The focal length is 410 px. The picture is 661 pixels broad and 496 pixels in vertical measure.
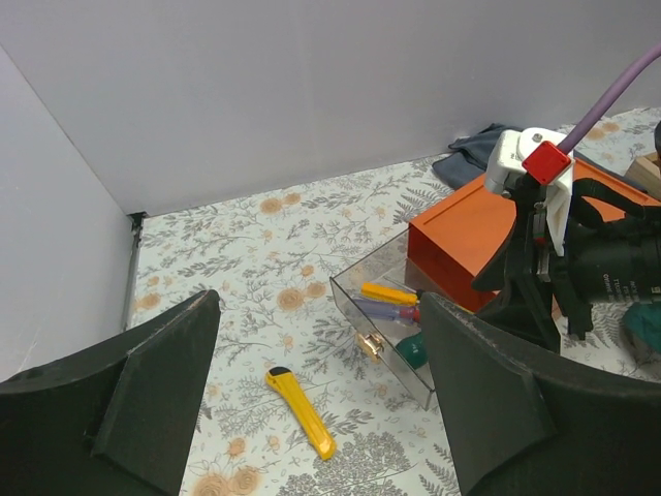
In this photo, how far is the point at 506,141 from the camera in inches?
10.00

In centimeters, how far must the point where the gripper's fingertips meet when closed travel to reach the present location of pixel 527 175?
16.8

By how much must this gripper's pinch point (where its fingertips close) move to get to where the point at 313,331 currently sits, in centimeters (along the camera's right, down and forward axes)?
(-1.1, 9.2, 41.5)

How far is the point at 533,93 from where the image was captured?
0.716 meters

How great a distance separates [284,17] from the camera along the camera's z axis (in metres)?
0.549

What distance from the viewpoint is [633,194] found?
46.0cm

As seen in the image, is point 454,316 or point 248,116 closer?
point 454,316

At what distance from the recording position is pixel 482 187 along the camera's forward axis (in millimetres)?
493

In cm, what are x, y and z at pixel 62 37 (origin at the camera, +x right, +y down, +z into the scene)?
(-33.5, -27.6, 51.6)

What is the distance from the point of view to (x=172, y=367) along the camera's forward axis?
4.17 inches

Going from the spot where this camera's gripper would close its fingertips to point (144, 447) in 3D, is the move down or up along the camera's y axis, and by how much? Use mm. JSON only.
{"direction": "down", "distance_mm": 26}

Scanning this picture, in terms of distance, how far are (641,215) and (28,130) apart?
0.662m

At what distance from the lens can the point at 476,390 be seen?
0.097m

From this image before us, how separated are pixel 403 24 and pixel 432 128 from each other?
0.656ft

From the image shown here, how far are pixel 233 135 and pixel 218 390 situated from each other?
0.398 meters

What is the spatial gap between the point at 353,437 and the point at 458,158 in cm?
50.5

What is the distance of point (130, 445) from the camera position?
8.3 centimetres

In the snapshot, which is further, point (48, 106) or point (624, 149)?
point (624, 149)

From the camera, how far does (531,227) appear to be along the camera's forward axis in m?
0.280

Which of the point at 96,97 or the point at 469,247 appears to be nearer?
the point at 469,247

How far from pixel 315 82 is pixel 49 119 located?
39.2cm

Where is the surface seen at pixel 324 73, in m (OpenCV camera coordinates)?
(0.004, -0.273, 0.621)

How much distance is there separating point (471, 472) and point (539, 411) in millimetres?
41

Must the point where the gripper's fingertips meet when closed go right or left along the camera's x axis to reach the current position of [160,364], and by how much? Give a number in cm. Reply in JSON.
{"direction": "left", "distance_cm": 3.8}

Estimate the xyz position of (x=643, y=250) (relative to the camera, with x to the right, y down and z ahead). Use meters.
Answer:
(0.199, -0.001, 0.247)

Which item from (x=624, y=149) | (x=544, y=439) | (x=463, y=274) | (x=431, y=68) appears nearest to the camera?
(x=544, y=439)

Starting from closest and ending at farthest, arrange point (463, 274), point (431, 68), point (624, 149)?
1. point (463, 274)
2. point (431, 68)
3. point (624, 149)
